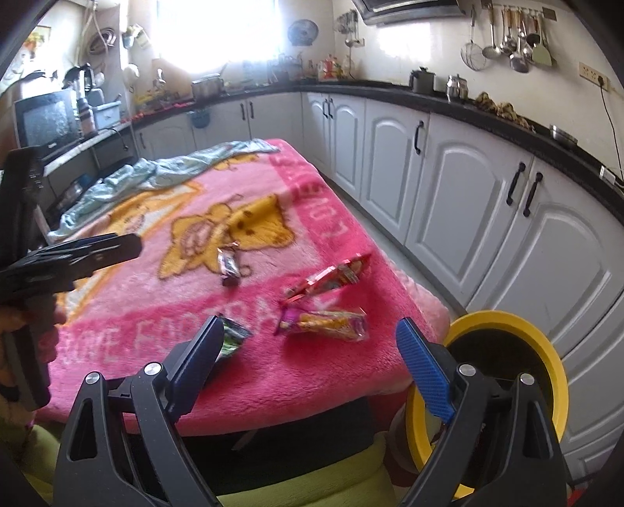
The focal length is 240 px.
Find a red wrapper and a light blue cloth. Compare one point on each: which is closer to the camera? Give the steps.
Red wrapper: pixel (345, 273), depth ≈ 24.3 cm
Light blue cloth: pixel (148, 175), depth ≈ 54.7 cm
Depths: 24.3 < 54.7
Closer to the camera: red wrapper
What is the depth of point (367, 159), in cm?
109.4
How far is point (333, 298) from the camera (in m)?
0.25
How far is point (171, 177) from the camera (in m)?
0.52
